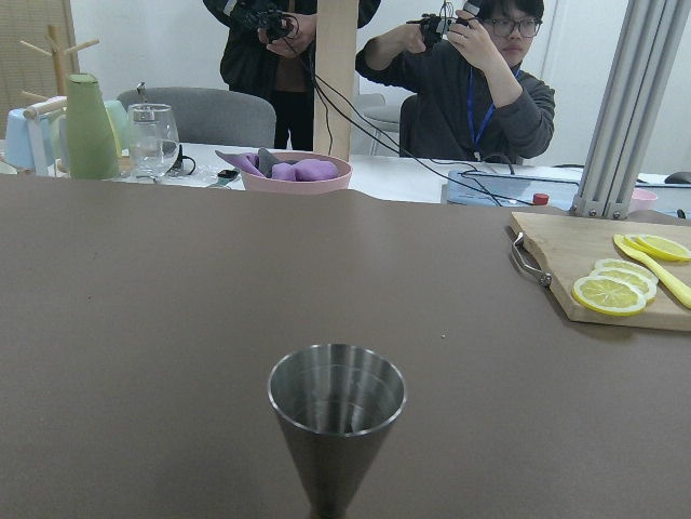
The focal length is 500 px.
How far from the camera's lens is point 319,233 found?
59.1 centimetres

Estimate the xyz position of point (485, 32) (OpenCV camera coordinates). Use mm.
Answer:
(308, -507, 1109)

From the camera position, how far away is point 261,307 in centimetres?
43.4

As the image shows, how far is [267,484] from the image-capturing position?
10.63 inches

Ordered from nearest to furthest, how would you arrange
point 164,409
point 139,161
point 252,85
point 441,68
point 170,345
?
1. point 164,409
2. point 170,345
3. point 139,161
4. point 441,68
5. point 252,85

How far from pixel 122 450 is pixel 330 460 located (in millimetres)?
182

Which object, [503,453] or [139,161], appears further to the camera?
[139,161]

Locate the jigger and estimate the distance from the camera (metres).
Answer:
[336, 415], 0.196 metres

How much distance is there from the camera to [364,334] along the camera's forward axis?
40.6 centimetres

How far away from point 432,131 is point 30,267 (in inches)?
45.44

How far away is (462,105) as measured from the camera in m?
1.365

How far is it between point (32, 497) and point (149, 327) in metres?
0.159

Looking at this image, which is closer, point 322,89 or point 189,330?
point 189,330

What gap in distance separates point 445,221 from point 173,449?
460 millimetres

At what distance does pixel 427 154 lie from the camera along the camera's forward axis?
1449 mm

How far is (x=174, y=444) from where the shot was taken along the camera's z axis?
291 millimetres

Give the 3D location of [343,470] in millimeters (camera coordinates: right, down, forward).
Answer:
(-1, 68, 165)

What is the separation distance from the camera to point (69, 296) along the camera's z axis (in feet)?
1.416
